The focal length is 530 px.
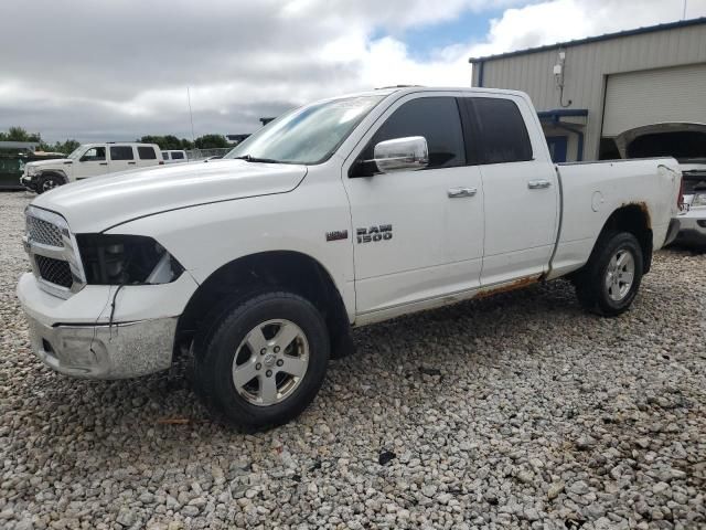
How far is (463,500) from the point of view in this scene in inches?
99.7

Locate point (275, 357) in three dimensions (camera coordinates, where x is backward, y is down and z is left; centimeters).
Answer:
(-300, 52, 44)

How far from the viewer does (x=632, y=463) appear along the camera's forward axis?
2.76 meters

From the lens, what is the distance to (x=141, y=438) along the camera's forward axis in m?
3.06

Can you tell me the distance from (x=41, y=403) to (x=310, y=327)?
6.20 ft

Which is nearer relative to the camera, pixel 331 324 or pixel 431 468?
pixel 431 468

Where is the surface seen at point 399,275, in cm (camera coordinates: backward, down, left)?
(-345, 7, -30)

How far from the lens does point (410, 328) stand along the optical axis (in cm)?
479

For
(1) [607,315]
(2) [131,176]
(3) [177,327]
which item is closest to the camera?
(3) [177,327]

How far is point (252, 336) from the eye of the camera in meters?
2.89

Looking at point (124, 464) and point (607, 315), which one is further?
point (607, 315)

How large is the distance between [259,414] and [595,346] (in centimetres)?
287

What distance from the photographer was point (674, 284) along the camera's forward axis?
625 centimetres

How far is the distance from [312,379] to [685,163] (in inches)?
314

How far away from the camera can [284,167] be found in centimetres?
326

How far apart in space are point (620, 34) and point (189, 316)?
1621 cm

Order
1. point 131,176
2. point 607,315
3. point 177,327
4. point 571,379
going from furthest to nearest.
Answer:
point 607,315 → point 571,379 → point 131,176 → point 177,327

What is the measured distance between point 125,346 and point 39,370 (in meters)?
1.85

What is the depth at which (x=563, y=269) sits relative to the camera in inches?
179

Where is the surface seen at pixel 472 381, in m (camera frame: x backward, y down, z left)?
(-3.76, 0.82, -0.84)

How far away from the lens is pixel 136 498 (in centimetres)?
257

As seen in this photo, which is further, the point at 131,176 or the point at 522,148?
the point at 522,148

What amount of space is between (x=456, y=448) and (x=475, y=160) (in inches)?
79.8
